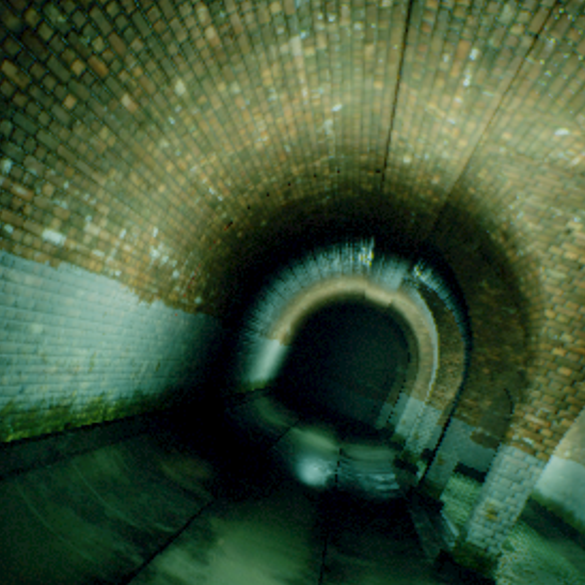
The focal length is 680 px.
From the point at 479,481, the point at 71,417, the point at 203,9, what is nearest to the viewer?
the point at 203,9

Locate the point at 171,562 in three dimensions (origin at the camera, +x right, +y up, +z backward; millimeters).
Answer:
(-1188, -2668, -6329)

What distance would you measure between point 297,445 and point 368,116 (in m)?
12.3

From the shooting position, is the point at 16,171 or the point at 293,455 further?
the point at 293,455

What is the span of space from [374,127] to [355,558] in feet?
17.3

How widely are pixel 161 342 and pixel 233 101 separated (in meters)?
3.84

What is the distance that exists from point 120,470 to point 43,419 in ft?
5.63

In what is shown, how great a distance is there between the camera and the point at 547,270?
808 cm

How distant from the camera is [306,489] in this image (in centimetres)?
1271

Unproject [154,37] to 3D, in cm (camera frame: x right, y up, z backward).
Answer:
(-94, 163, -478)

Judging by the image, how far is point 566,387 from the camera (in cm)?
846

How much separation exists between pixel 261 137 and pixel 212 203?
1149mm

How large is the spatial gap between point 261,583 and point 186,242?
13.3ft

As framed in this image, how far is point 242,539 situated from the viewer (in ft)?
26.4

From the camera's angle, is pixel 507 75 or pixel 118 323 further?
pixel 118 323

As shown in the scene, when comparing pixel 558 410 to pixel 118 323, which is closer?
pixel 118 323

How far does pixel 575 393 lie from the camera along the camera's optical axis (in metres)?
8.45

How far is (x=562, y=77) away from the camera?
531 centimetres

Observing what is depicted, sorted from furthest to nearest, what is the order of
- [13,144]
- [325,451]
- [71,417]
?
[325,451], [71,417], [13,144]

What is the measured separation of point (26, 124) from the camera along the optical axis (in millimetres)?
4267

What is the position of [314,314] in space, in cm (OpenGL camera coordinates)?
(73, -98, -2663)

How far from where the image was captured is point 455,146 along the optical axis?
7.14 meters

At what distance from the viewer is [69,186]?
16.7 ft
